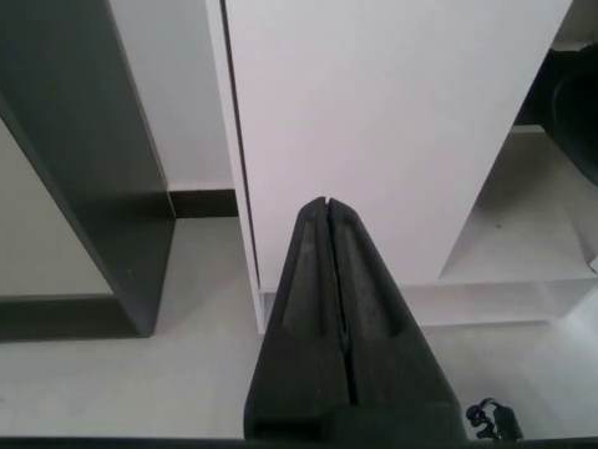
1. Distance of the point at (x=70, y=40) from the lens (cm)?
45.3 centimeters
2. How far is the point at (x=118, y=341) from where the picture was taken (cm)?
68.9 centimeters
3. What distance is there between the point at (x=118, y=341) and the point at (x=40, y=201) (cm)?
34.1 centimeters
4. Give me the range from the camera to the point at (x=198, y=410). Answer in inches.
24.1 inches
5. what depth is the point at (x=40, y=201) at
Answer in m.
0.434 meters
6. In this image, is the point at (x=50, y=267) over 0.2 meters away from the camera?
yes
